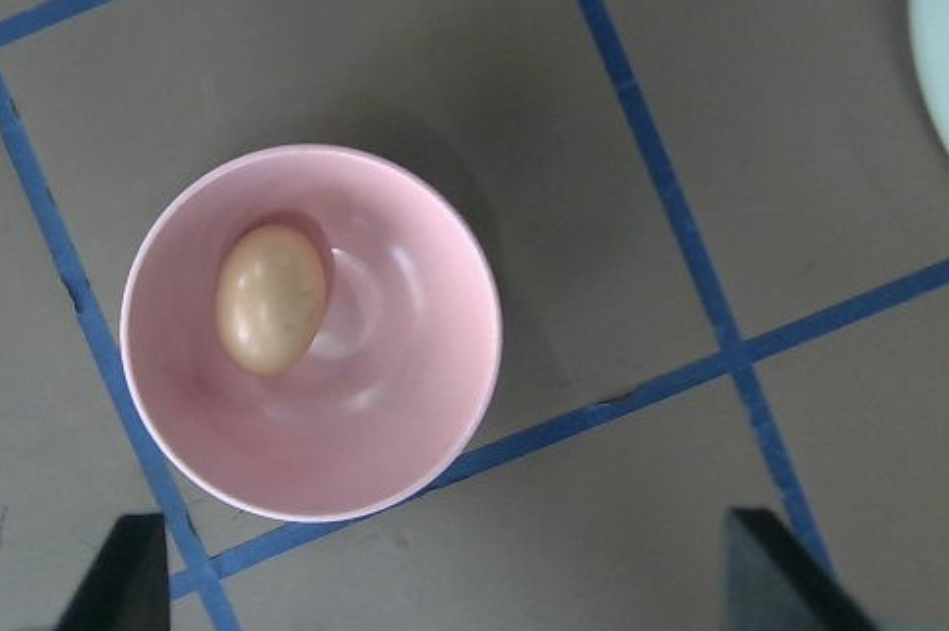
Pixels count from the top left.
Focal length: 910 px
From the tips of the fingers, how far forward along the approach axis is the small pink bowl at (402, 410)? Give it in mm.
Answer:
It's 189 millimetres.
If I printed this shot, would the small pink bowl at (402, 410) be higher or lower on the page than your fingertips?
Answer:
In the shot, the small pink bowl at (402, 410) appears higher than the fingertips.
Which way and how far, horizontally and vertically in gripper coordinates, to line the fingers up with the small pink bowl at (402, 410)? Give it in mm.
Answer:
It's 1 millimetre right and 42 millimetres down in the gripper's frame.
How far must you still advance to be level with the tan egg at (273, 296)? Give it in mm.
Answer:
190 millimetres.
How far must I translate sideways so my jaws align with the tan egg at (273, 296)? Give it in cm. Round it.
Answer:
Looks like 5 centimetres left.
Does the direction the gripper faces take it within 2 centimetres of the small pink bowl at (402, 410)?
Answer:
no
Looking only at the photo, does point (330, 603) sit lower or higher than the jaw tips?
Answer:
In the photo, point (330, 603) appears lower than the jaw tips.
